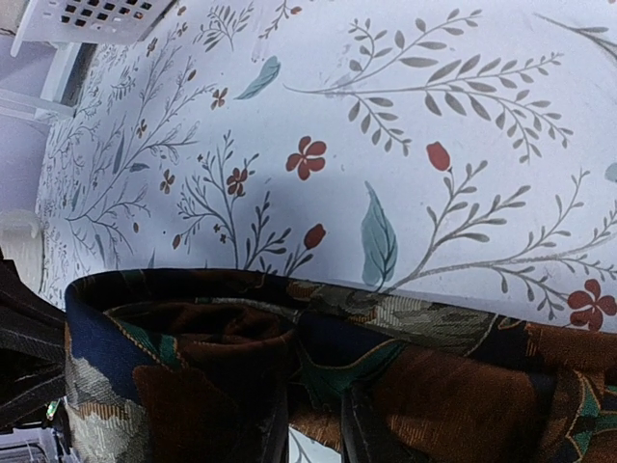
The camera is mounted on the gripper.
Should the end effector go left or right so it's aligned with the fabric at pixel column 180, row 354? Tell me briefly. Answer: Confirmed: left.
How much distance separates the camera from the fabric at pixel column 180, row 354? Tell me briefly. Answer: Somewhere near 0.06 metres.
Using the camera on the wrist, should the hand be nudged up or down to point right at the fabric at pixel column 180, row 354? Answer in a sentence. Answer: Shift up, then it points at the fabric at pixel column 180, row 354.
